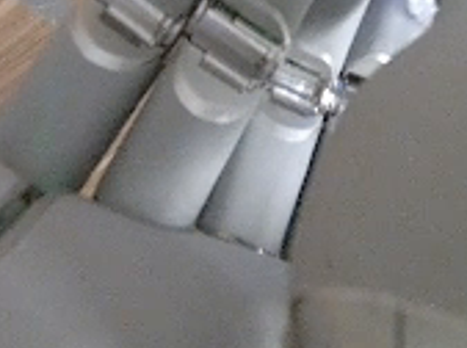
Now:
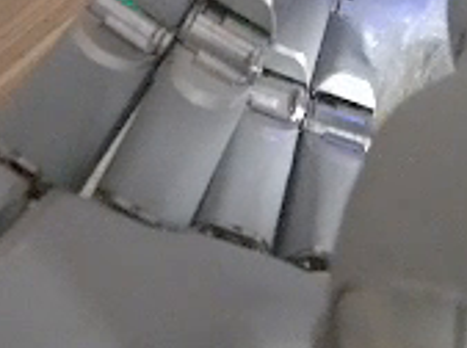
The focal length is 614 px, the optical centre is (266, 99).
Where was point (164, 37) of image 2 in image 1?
moved
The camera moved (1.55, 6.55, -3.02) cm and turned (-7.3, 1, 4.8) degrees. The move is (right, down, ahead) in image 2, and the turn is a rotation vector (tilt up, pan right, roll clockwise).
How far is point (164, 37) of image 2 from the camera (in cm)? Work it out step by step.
In image 1: it moved, so can't triangulate
Estimated depth: about 9.5 cm
